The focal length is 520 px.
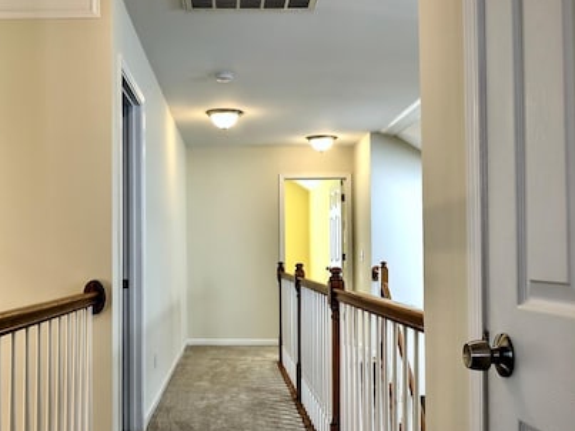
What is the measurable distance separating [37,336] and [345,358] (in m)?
1.35

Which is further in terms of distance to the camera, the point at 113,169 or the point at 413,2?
the point at 413,2

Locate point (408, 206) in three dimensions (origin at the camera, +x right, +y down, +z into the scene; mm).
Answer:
(1386, -97, 6296)

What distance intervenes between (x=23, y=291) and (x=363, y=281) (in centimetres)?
461

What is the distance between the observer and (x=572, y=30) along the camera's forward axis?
0.81m

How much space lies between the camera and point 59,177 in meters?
2.45

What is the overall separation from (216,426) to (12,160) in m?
2.03

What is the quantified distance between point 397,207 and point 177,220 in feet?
8.36

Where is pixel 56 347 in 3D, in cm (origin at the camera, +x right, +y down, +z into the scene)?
(-88, 50, 189)

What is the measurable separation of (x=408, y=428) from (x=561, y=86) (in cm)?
119

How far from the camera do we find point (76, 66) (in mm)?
2495

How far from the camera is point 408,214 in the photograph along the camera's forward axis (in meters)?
6.30

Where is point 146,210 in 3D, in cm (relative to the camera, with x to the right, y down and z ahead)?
(-97, -3, 350)

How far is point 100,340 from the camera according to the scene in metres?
2.41

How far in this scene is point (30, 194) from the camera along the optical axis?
7.99 feet

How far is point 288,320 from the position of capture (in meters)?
4.82

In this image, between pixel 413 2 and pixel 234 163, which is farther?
pixel 234 163

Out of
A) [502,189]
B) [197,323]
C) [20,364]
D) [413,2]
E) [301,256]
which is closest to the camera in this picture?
[502,189]

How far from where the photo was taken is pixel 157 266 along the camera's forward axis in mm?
4093

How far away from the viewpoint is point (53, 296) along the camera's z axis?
2393 mm

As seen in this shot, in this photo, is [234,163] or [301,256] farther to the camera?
[301,256]

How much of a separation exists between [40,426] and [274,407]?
2.27 m

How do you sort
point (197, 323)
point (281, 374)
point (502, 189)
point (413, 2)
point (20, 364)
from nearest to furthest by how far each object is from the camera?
point (502, 189), point (20, 364), point (413, 2), point (281, 374), point (197, 323)
